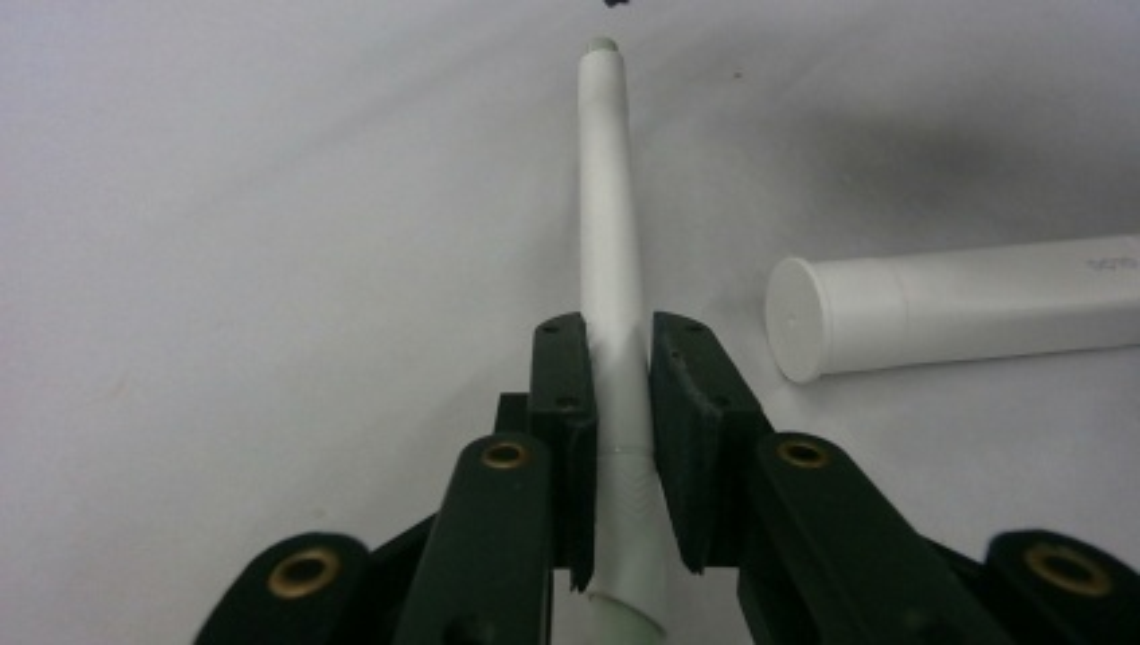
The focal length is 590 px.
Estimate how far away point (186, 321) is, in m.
0.147
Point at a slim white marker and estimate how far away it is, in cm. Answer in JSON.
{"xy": [608, 202], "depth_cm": 12.0}
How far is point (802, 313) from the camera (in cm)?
12.3
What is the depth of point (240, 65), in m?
0.219
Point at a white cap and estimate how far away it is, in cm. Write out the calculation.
Position in the image: (853, 313)
Edge pixels: (767, 321), (904, 321)
Span in pixels = 904 - 767 = 137 px
Real span ≈ 2.8 cm
Distance from the camera = focal length * real span / span in pixels = 590 * 2.8 / 137 = 12.1 cm
